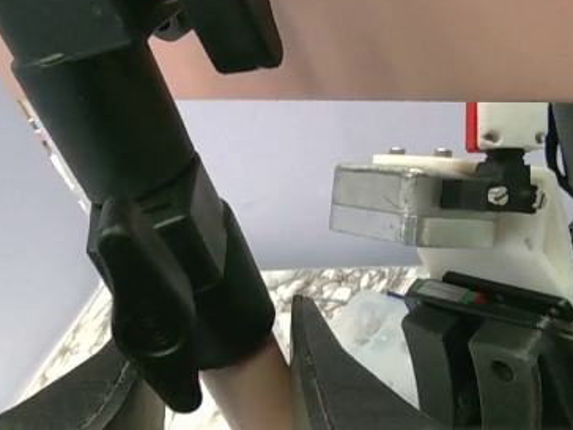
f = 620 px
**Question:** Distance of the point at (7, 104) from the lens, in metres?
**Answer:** Approximately 0.777 m

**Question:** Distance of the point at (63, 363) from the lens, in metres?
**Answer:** Approximately 0.766 m

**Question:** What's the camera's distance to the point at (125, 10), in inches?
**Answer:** Approximately 3.3 in

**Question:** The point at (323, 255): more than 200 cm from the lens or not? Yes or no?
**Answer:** No

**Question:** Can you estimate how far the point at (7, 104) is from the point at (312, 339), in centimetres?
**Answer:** Approximately 77.4 cm

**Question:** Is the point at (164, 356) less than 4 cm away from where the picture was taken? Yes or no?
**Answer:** No

